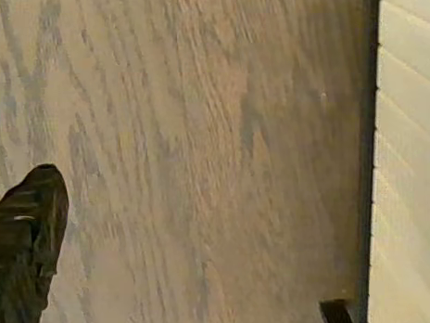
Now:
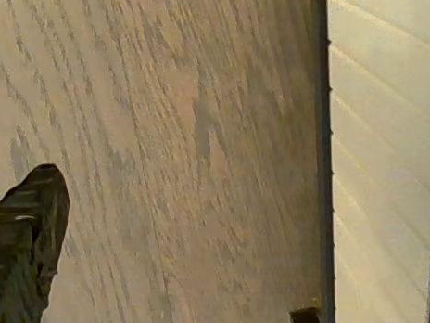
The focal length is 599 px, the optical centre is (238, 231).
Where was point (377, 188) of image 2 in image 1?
[420, 181]
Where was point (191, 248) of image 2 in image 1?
[230, 236]
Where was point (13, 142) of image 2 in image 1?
[71, 127]
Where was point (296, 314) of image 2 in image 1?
[325, 305]
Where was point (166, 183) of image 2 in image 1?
[210, 172]
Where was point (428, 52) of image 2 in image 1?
out of view
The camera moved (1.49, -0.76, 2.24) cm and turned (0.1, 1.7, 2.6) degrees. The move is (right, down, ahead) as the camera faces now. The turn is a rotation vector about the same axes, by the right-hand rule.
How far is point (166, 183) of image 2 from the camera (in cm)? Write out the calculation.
Match in image 1: (210, 172)
Lens distortion: small
With the camera's turn undone = (210, 172) rotated by (-0.1, -1.7, -2.6) degrees = (190, 175)
Shift in x = 190 − 166 = 24 px
Pixels from centre = 190 − 238 = -48 px
Depth = (focal length × move right − pixels from centre × move ahead) / shift = (599 × 1.49 − (-48) × 2.24) / 24 = (892.51 − (-107.52)) / 24 = 1000.03 / 24 = 41.7 cm
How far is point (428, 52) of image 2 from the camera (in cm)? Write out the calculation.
Match in image 1: out of view, so can't triangulate
Depth ≈ 16.9 cm
